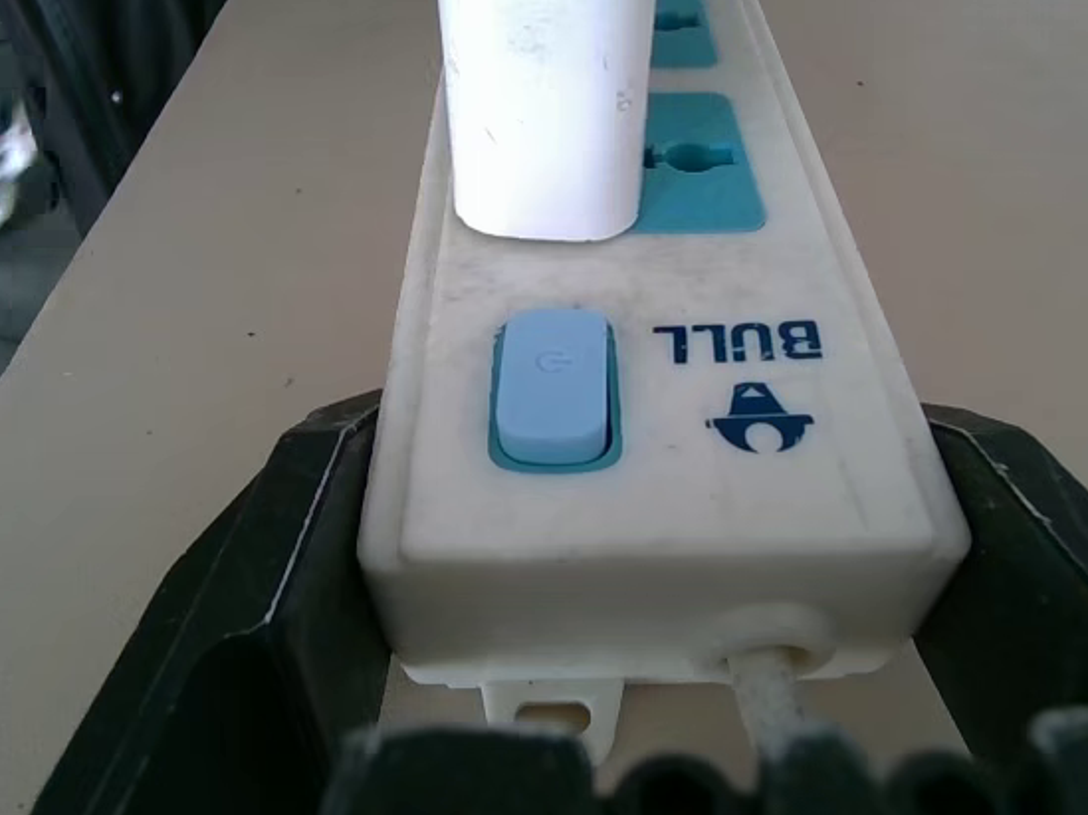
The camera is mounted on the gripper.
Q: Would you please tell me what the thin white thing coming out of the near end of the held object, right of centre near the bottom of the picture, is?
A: A power cord
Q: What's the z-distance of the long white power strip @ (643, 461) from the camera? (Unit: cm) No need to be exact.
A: 8 centimeters
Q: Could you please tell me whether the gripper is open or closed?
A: The gripper is partly open, with its jaws on either side of an object.
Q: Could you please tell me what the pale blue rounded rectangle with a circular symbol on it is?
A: A power switch
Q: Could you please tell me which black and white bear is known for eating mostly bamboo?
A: The giant panda
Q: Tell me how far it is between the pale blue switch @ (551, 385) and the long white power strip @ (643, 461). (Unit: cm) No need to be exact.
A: 1 centimeter
